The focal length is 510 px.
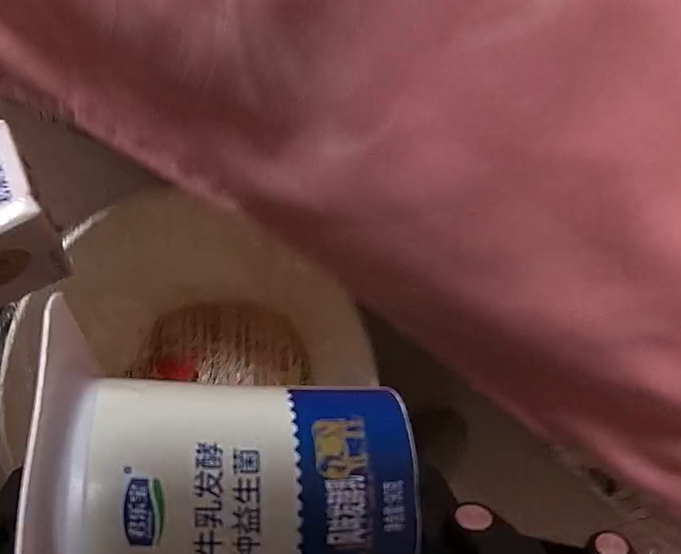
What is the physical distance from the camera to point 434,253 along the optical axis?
13.9 cm

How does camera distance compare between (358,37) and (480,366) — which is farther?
(480,366)

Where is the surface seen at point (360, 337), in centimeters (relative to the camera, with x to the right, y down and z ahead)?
(1.2, 3.5, 29.2)

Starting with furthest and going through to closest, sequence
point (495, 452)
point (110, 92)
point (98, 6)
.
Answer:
point (495, 452) → point (110, 92) → point (98, 6)

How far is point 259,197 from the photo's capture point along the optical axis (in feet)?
0.56

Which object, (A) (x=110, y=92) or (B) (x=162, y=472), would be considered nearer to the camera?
(B) (x=162, y=472)

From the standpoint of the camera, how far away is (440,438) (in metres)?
0.54

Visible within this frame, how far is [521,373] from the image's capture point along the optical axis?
0.511 ft

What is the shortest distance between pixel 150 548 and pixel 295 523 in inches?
0.89

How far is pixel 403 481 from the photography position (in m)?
0.08

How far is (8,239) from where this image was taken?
10.9 cm

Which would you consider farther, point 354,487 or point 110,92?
point 110,92

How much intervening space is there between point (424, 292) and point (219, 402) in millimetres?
88

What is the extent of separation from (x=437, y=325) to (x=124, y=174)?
0.53 metres

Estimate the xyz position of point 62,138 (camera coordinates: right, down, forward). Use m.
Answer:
(-0.361, -0.192, 0.578)

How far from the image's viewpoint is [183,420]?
0.251 feet

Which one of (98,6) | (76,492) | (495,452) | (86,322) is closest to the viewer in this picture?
(76,492)

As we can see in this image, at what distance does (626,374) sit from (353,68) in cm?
10.8

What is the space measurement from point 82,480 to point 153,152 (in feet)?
0.50

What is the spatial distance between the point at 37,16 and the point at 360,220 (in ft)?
0.44

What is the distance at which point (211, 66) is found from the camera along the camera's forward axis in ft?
0.42

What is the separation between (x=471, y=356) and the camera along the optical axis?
0.558ft

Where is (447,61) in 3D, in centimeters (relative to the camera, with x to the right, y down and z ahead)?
(2.5, -4.7, 10.3)
